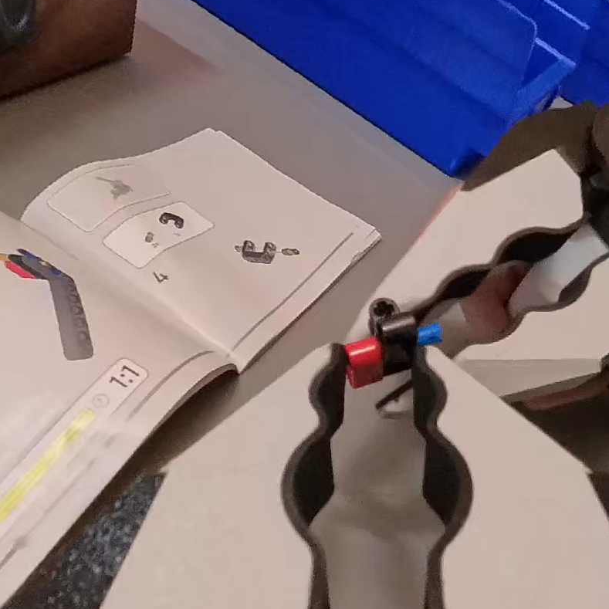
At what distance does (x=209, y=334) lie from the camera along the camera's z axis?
0.818 feet

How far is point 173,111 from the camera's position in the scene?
0.367 m

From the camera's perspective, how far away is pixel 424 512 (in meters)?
0.220

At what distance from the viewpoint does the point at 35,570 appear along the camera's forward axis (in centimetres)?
16.6

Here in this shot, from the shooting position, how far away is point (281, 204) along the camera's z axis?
336mm

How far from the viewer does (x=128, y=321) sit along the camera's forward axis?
0.710ft

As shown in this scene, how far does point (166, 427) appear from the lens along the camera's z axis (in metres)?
0.217

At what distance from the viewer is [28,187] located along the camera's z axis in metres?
0.286
